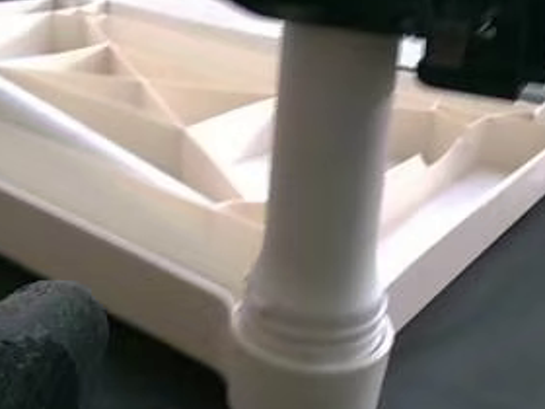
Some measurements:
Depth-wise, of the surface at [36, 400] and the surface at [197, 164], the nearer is the surface at [36, 400].
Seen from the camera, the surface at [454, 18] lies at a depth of 202 millimetres.
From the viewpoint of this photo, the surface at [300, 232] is 254 millimetres away.
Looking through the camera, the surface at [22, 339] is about 78 millimetres away.
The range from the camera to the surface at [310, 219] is 251 millimetres.
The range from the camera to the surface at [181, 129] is 442 millimetres.
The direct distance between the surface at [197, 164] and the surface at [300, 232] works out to 179 millimetres.
